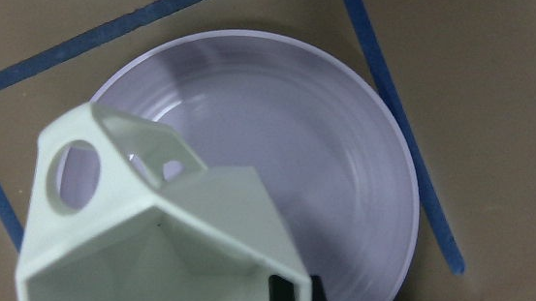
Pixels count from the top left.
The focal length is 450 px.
Operator: left or right of the gripper, the plate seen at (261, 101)? Format: JSON
Robot: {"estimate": "left"}
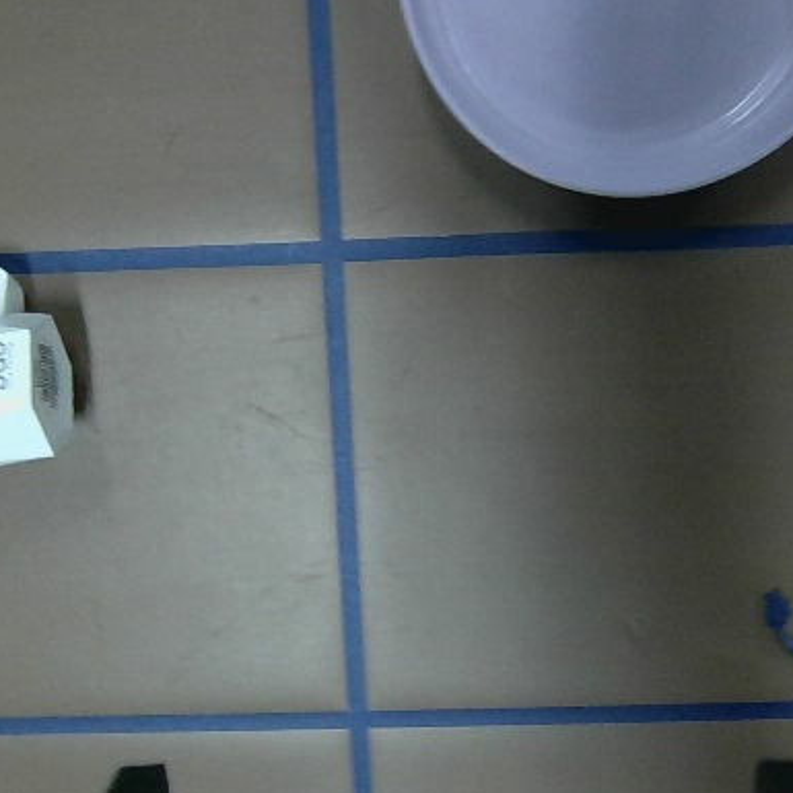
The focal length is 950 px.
Operator: left or right of the gripper, the plate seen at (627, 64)? Format: JSON
Robot: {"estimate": "right"}
